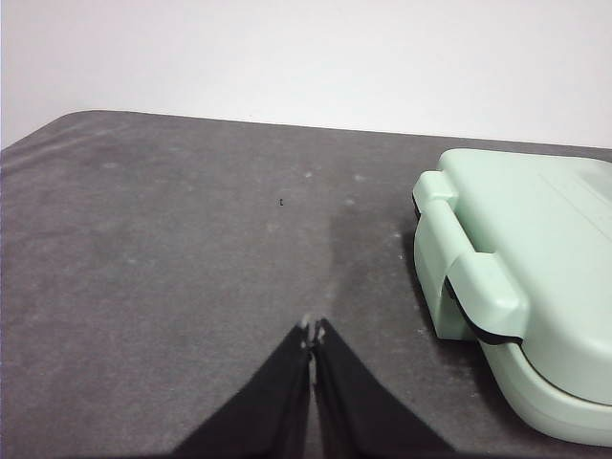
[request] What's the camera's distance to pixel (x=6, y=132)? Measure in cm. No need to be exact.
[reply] 69
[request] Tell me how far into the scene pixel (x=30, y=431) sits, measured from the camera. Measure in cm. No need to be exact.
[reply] 22
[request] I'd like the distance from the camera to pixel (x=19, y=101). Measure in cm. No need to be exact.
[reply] 67
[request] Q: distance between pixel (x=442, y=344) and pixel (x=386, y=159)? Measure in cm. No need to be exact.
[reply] 35
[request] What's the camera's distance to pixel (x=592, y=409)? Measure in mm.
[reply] 198
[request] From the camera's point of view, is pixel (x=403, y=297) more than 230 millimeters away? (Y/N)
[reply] Y
